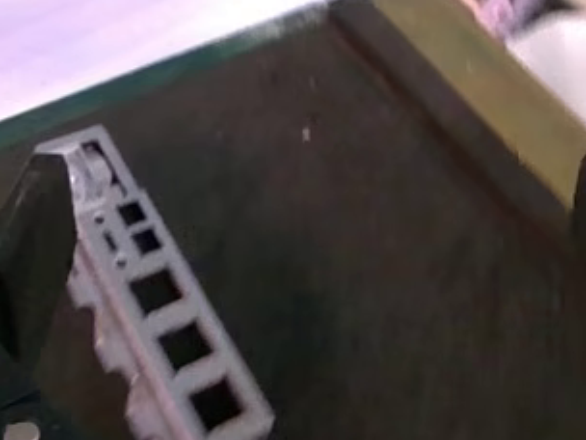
Q: is the spot at pixel 382,215 closer than 25 centimetres to the camera
A: Nope.
Q: Does the spot at pixel 95,118 lie beyond 47 centimetres of the camera?
A: Nope.
Q: How far does the spot at pixel 407,29 lie from the point of view of this shot? I need it in centimetres. Tell me briefly.
A: 38.9 centimetres.
Q: Who's farther from the camera here, the spot at pixel 432,300 or the spot at pixel 540,53? Tell me briefly.
A: the spot at pixel 540,53
